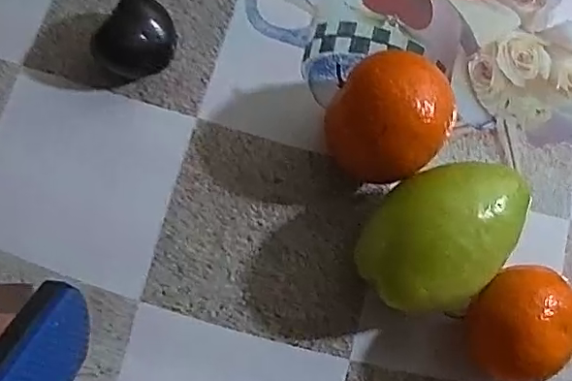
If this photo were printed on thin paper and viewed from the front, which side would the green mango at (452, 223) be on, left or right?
right
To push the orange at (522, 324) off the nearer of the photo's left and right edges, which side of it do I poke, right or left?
left
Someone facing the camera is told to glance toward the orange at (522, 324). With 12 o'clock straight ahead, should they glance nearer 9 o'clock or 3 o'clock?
9 o'clock
